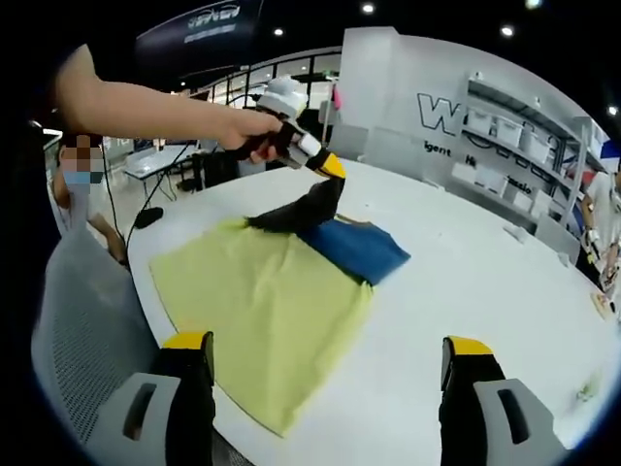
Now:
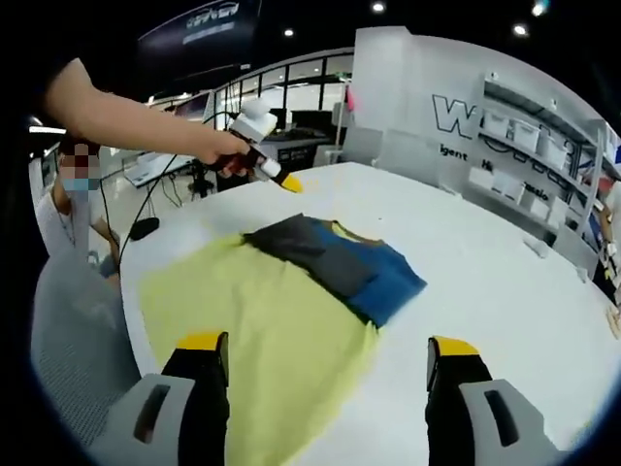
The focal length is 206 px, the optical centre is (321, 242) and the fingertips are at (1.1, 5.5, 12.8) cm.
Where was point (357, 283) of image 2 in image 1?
[351, 253]
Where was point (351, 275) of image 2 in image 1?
[346, 247]
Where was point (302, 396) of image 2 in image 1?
[311, 345]
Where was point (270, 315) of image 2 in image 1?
[279, 280]
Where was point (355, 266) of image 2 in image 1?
[349, 241]
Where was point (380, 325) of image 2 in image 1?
[374, 284]
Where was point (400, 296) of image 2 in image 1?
[388, 264]
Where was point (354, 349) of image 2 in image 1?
[352, 304]
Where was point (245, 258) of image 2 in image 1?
[250, 238]
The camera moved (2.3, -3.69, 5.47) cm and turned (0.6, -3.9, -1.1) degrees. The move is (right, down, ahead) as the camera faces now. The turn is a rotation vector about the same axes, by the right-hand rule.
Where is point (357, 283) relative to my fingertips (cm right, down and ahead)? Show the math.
Same point in image 1: (351, 253)
Lens distortion: small
Without the rotation = (351, 253) rotated by (-0.6, 3.9, 1.1) degrees = (365, 256)
Shift in y = 256 - 283 = -27 px
Pixels from centre = 256 - 242 = 14 px
Depth = (focal length · move down - pixels from centre · move ahead) / shift = (206 · (-3.69) - 14 · 5.47) / (-27) = (-760.14 - 76.58) / (-27) = -836.72 / (-27) = 31.0 cm
Right of the camera ≈ 5.5 cm
Down from the camera ≈ 6.3 cm
From the fingertips = (right, down, depth) - fingertips = (5.5, 6.3, 31.0) - (1.1, 5.5, 12.8) = (4.4, 0.8, 18.2) cm
Between the fingers? no
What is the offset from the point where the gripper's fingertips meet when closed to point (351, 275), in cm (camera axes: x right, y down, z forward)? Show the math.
Same point in image 1: (346, 247)
Lens distortion: small
Without the rotation = (346, 247) rotated by (-0.6, 3.9, 1.1) degrees = (360, 250)
Shift in y = 250 - 275 = -25 px
Pixels from centre = 250 - 242 = 8 px
Depth = (focal length · move down - pixels from centre · move ahead) / shift = (206 · (-3.69) - 8 · 5.47) / (-25) = (-760.14 - 43.76) / (-25) = -803.9 / (-25) = 32.2 cm
Right of the camera = (x - centre x) · depth / focal length = (351 - 321) · 32.2 / 206 = 4.7 cm
Down from the camera = (y - centre y) · depth / focal length = (275 - 242) · 32.2 / 206 = 5.2 cm
From the fingertips = (right, down, depth) - fingertips = (4.7, 5.2, 32.2) - (1.1, 5.5, 12.8) = (3.6, -0.3, 19.4) cm
Between the fingers? no
